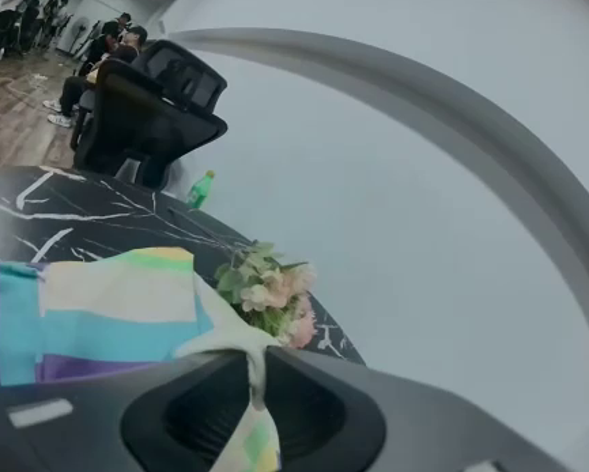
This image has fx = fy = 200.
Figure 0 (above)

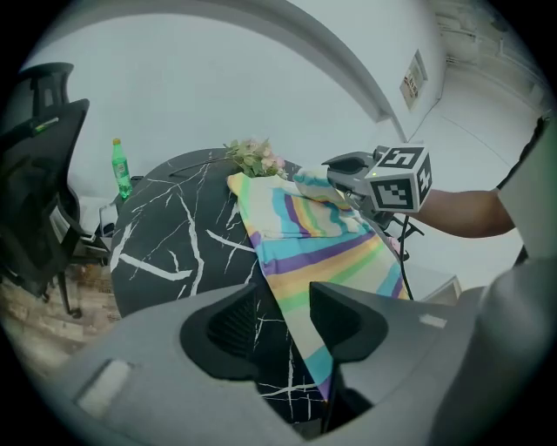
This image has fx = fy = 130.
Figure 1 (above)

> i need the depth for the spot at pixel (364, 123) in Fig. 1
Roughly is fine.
The depth of the spot at pixel (364, 123) in Fig. 1 is 93 cm.
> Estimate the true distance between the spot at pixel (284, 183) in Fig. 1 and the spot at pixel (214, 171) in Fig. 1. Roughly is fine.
The direct distance between the spot at pixel (284, 183) in Fig. 1 and the spot at pixel (214, 171) in Fig. 1 works out to 20 cm.
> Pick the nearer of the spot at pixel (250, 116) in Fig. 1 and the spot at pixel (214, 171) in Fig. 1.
Of the spot at pixel (214, 171) in Fig. 1 and the spot at pixel (250, 116) in Fig. 1, the one nearer the lens is the spot at pixel (214, 171) in Fig. 1.
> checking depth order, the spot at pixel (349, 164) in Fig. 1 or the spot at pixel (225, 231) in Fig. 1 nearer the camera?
Looking at the spot at pixel (349, 164) in Fig. 1 and the spot at pixel (225, 231) in Fig. 1, the camera sits closer to the spot at pixel (225, 231) in Fig. 1.
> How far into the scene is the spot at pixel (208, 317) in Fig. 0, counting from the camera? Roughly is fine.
From where the picture was taken, the spot at pixel (208, 317) in Fig. 0 is about 21 cm away.
